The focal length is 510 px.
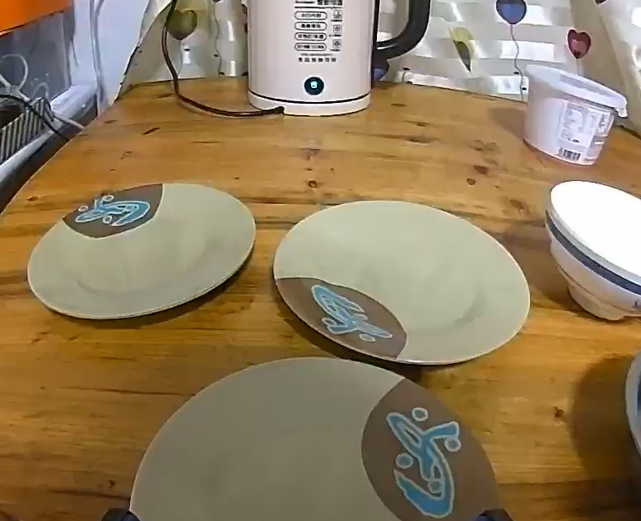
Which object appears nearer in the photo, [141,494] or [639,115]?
[141,494]

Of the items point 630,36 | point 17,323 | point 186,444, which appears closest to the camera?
point 186,444

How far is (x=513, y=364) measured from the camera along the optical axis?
26.2cm

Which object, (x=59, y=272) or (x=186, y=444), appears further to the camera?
(x=59, y=272)

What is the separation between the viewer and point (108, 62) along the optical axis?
0.730 metres

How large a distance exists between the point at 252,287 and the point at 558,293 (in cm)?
20.3

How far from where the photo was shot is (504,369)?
0.847 ft

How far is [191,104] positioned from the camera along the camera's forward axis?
0.553m

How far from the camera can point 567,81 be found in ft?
1.698

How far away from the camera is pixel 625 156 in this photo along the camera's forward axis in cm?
57.7

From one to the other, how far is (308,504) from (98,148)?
437 mm

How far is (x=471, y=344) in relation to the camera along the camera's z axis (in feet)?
0.819

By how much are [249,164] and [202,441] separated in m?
0.291

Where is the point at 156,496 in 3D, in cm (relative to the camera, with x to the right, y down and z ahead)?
(-6.6, 9.2, 17.8)

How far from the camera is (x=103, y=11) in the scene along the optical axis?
0.687 m

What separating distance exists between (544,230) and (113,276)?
1.054 feet

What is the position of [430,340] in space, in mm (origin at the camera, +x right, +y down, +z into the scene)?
(57, 40, 255)

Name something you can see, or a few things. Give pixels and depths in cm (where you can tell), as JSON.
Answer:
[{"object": "kettle", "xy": [322, 11], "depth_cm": 48.9}, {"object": "larger", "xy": [621, 250]}, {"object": "round wooden table", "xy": [322, 159], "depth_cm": 45.8}, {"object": "plastic tub", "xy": [572, 114], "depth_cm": 47.3}]
